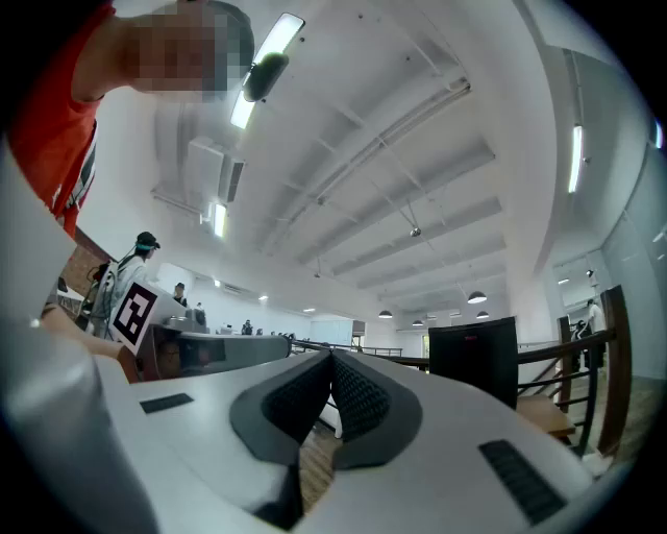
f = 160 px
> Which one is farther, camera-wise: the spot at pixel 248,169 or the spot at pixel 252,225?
The spot at pixel 252,225
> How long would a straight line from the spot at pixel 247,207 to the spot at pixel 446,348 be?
395 cm
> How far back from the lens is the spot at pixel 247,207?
313 cm
